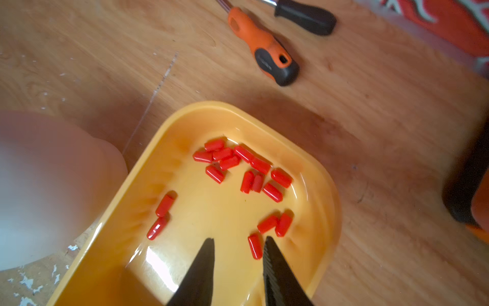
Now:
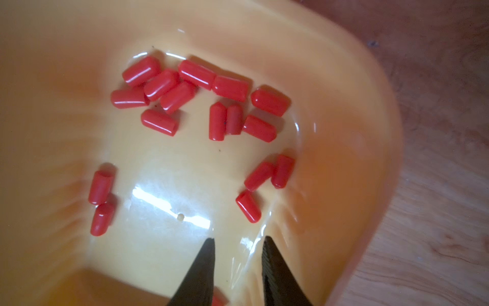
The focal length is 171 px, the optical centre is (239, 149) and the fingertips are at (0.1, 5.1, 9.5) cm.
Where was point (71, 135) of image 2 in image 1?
[166, 168]
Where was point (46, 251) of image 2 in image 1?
[116, 240]
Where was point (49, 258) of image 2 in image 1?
[115, 246]
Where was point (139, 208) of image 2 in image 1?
[181, 227]
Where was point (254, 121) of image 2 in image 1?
[269, 187]
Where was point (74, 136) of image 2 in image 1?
[166, 170]
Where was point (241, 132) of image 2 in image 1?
[260, 191]
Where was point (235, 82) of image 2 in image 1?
[262, 162]
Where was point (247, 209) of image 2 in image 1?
[254, 247]
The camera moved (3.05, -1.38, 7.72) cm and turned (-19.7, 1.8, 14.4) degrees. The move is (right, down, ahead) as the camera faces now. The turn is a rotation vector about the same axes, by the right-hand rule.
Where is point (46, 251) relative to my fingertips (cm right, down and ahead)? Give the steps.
Match in image 1: (116, 240)
Lens distortion: small
Corrected for the turn = (116, 240) rotated by (19.7, -1.8, -14.4) degrees = (142, 200)
Disparity in x = 142 - 46 = 96 px
Pixels from centre = 142 - 239 = -97 px
Depth = (focal length * move right - pixels from centre * move ahead) / disparity = (171 * 3.05 - (-97) * 7.72) / 96 = (521.55 - (-748.84)) / 96 = 1270.39 / 96 = 13.2 cm
Right of the camera ~ -14.9 cm
Down from the camera ~ 7.4 cm
Offset = (right, down, depth) - fingertips = (-14.9, 7.4, 13.2) - (0.1, 5.1, 9.5) = (-15.0, 2.3, 3.7) cm
If I closed now, would that point be between the fingertips? no
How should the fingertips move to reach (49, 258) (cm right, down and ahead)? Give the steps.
Match in image 1: (115, 246)
Lens distortion: small
Corrected for the turn = (115, 246) rotated by (19.7, -1.8, -14.4) degrees = (143, 204)
Disparity in x = 143 - 49 = 94 px
Pixels from centre = 143 - 239 = -96 px
Depth = (focal length * move right - pixels from centre * move ahead) / disparity = (171 * 3.05 - (-96) * 7.72) / 94 = (521.55 - (-741.12)) / 94 = 1262.67 / 94 = 13.4 cm
Right of the camera ~ -14.9 cm
Down from the camera ~ 8.0 cm
Offset = (right, down, depth) - fingertips = (-14.9, 8.0, 13.4) - (0.1, 5.1, 9.5) = (-15.0, 2.9, 3.9) cm
If I closed now, would that point be between the fingertips? no
